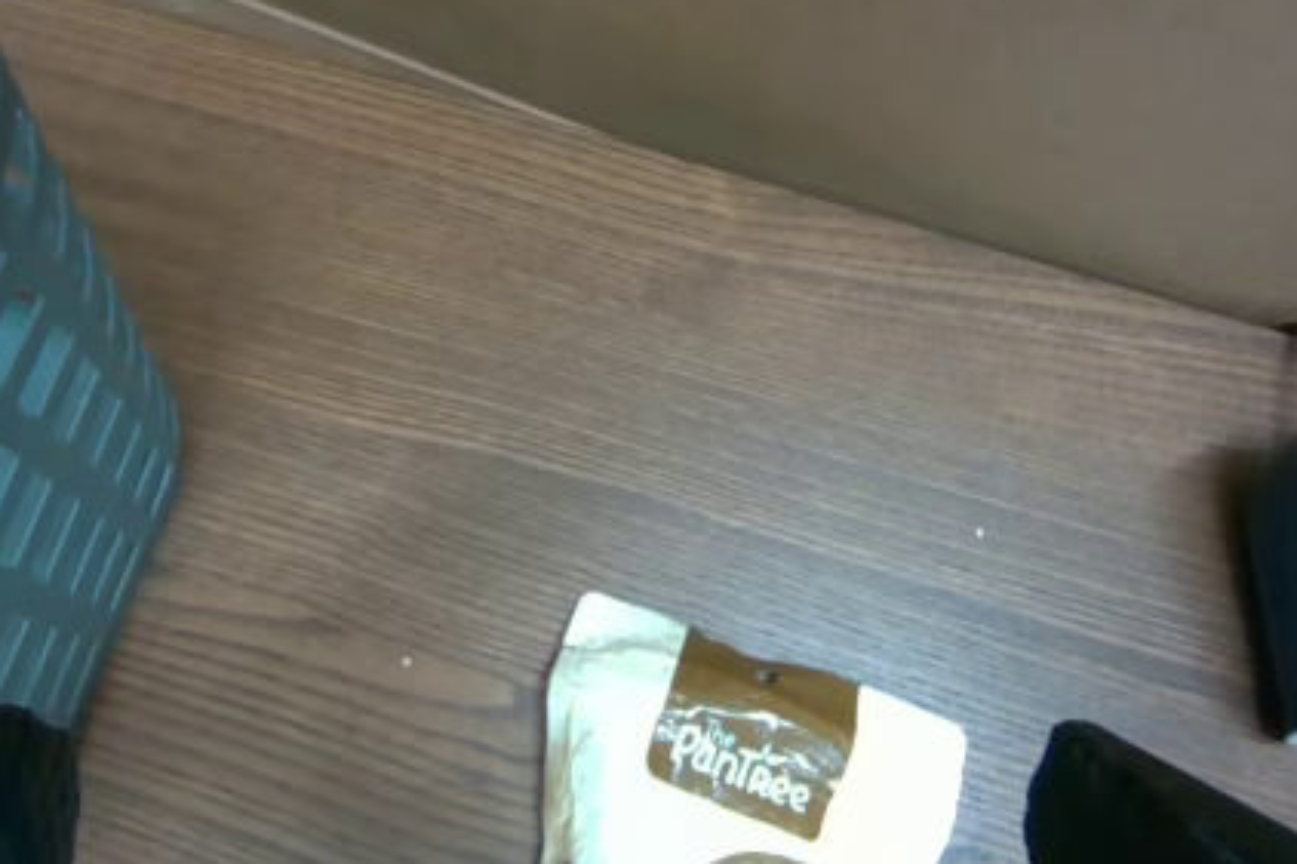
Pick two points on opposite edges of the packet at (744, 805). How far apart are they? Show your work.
Actual size ≈ 14.8 cm
Endpoints: (545, 777), (946, 835)
Size in the image = √((946 − 545)² + (835 − 777)²) = 405 px
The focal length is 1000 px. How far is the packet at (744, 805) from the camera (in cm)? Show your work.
Distance = focal length × actual size ÷ size in the image = 1000 × 14.8 ÷ 405 = 36.5 cm
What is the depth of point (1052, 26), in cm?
35.2
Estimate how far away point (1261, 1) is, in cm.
31.6
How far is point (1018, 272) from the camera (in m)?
0.460
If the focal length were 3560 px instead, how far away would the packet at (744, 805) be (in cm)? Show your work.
Distance = focal length × actual size ÷ size in the image = 3560 × 14.8 ÷ 405 = 130.1 cm
